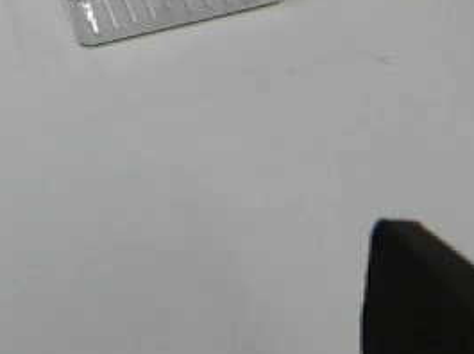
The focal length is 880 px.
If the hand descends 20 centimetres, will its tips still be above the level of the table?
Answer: yes
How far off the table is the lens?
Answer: 35.9 centimetres
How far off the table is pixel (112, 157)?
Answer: 0.0 centimetres
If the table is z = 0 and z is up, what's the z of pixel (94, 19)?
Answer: 1.8 centimetres
